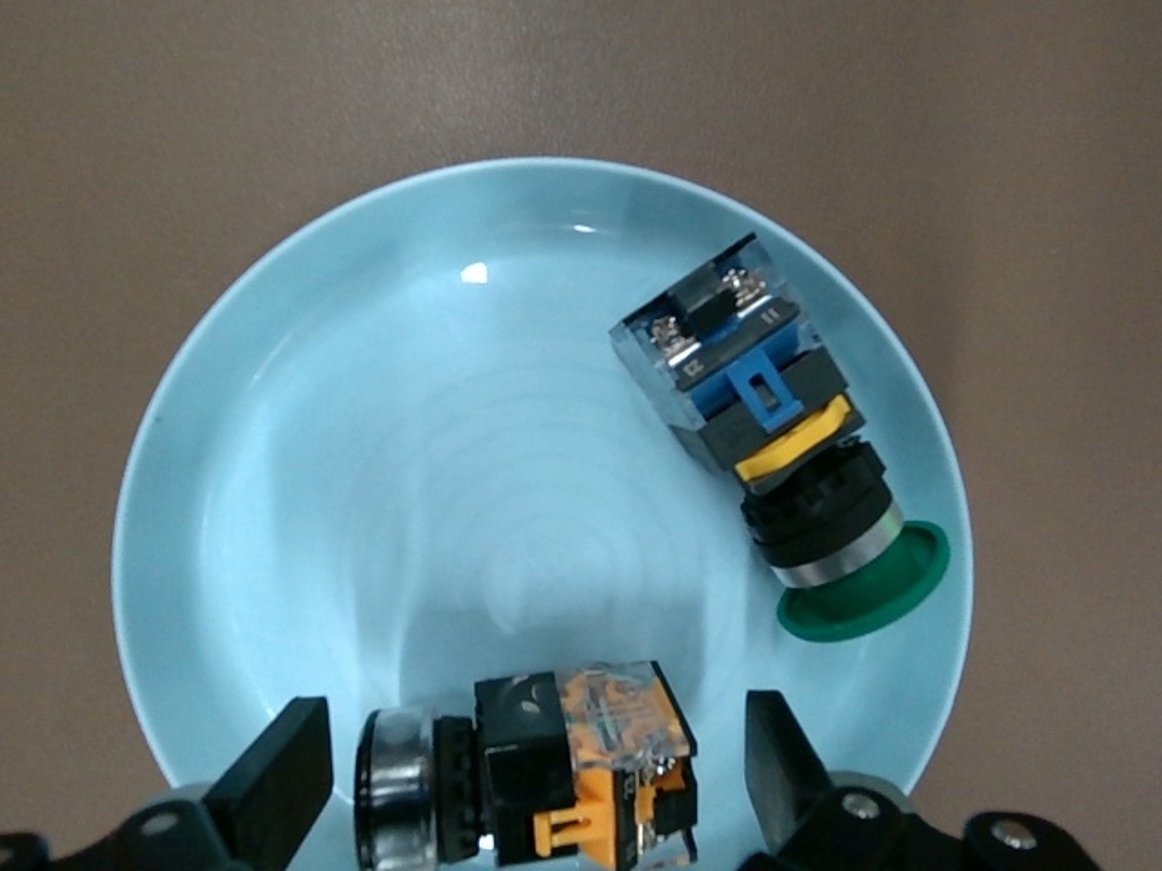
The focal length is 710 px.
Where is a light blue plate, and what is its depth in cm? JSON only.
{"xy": [405, 489], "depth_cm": 16.7}
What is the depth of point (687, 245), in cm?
15.4
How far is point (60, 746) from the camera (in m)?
0.175
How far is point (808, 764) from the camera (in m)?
0.118
